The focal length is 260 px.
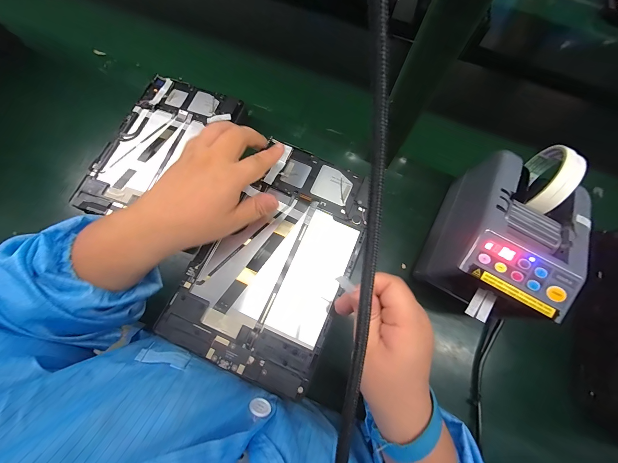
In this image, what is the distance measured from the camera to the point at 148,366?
0.212 m

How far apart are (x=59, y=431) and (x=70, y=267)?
11.4 centimetres

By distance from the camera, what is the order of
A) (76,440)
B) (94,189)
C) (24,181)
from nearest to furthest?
(76,440) → (94,189) → (24,181)

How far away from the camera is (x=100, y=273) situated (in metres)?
0.215

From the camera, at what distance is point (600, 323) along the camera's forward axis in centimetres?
34.9

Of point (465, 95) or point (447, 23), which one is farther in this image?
point (465, 95)

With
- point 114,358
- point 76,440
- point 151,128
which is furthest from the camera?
point 151,128

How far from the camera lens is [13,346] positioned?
192 millimetres

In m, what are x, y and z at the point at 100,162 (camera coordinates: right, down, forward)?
(-0.283, -0.094, 0.358)

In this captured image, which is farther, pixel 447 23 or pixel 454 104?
pixel 454 104

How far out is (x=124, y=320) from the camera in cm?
26.3

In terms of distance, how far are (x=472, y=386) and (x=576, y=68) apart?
123.0cm

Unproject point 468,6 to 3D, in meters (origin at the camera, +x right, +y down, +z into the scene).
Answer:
(0.131, -0.185, 0.216)

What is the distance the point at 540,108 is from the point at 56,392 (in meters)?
1.494

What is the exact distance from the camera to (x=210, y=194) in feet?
0.697

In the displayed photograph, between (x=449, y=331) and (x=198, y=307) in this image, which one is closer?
(x=198, y=307)

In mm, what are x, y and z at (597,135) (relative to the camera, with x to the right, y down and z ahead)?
(952, -315, 870)

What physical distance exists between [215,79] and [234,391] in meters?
1.023

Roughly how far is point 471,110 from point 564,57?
1.055 feet

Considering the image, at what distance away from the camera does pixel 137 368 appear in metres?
0.208

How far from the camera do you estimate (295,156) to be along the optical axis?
1.006 ft

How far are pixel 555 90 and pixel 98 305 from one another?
1.467m
